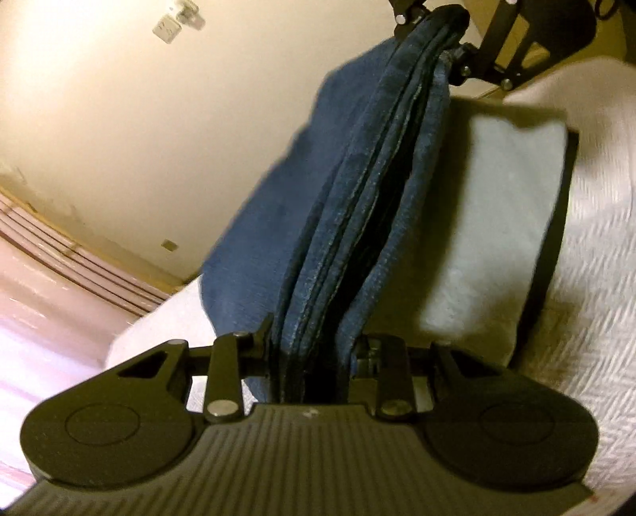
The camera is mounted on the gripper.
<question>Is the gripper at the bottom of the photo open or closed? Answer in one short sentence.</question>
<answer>The gripper looks partly open, with folded fabric between its jaws.</answer>
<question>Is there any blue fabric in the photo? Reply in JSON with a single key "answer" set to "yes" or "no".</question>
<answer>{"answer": "yes"}</answer>
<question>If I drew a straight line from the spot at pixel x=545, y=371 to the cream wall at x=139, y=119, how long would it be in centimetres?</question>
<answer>Roughly 154.6 cm.</answer>
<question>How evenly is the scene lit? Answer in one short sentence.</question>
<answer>The lighting is uneven, with a bright glow at the upper left and shadows elsewhere.</answer>
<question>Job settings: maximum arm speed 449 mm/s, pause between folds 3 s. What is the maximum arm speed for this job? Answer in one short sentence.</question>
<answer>The maximum arm speed is 449 mm/s.</answer>
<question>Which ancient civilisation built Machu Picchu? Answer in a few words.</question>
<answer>The Inca civilisation</answer>
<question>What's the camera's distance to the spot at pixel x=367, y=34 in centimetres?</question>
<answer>Roughly 85.0 cm.</answer>
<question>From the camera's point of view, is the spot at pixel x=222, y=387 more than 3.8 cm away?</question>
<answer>Yes.</answer>
